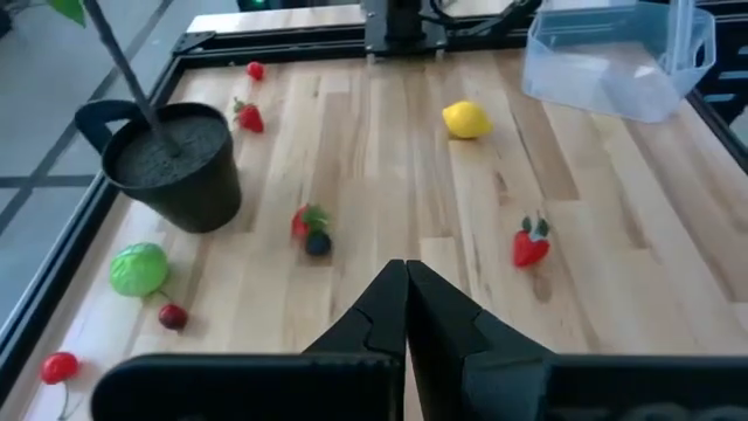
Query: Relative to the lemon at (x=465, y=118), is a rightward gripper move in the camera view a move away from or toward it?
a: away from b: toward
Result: b
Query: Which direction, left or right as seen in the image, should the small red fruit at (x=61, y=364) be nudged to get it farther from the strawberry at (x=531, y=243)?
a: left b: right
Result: a
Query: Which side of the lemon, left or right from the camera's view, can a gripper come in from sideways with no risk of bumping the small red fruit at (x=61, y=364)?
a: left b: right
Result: b
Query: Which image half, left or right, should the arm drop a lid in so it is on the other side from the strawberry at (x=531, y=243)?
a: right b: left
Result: b
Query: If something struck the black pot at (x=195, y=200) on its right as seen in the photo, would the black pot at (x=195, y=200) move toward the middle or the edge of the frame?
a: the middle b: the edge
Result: b
